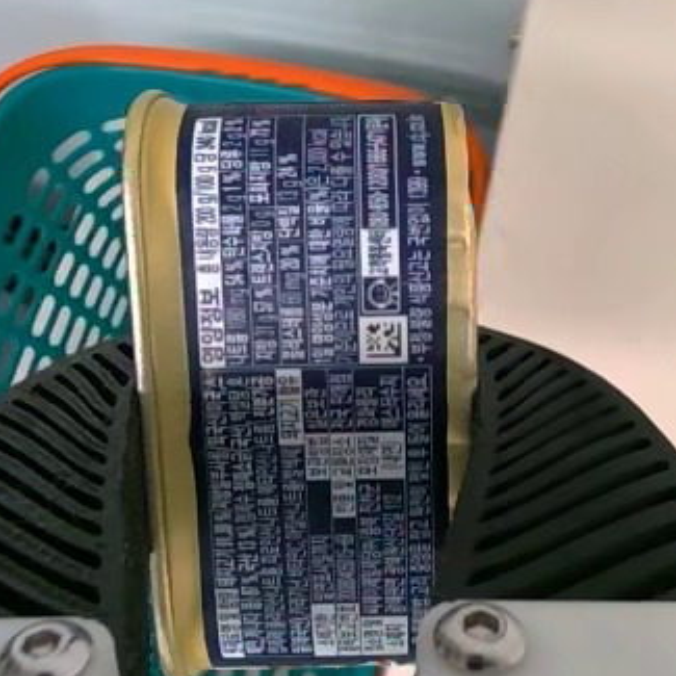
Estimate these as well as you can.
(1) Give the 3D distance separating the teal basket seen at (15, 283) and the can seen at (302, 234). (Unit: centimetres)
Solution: The distance separating the teal basket seen at (15, 283) and the can seen at (302, 234) is roughly 41.3 centimetres.
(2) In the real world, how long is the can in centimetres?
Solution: In real life, the can is about 8.2 centimetres long.
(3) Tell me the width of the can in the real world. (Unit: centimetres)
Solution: The can is approximately 4.7 centimetres in width.
